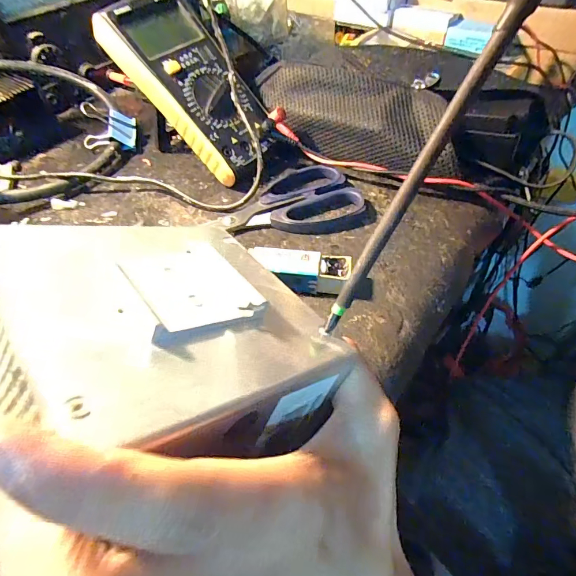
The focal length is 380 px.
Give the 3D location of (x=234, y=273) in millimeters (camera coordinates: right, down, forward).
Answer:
(-22, -6, 157)

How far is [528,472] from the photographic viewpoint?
0.337 metres

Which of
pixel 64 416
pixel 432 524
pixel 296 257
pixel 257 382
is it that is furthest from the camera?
pixel 432 524

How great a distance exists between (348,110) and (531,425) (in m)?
0.351

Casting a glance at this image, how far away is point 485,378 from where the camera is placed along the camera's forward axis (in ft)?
1.407

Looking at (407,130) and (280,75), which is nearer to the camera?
(407,130)

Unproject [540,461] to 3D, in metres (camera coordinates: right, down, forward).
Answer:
(0.230, 0.158, 0.346)

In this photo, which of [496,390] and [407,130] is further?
[496,390]

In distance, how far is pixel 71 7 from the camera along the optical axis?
0.445 m

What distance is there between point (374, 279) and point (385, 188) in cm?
11.1

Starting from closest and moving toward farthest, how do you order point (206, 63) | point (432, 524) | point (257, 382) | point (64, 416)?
point (64, 416) → point (257, 382) → point (432, 524) → point (206, 63)

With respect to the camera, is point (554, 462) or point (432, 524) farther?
point (554, 462)

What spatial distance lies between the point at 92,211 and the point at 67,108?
233 millimetres

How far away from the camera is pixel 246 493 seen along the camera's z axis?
93 mm

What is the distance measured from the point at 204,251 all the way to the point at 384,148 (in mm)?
229

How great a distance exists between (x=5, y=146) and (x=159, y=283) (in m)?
0.400

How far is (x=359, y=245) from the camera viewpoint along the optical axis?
29.3cm

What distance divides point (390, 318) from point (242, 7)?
0.382m

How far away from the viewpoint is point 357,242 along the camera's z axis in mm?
295

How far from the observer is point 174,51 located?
0.324 metres

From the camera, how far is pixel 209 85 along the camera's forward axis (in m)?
0.337

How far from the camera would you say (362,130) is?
32.9cm

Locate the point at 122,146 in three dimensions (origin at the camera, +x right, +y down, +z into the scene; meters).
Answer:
(-0.171, -0.146, 0.393)
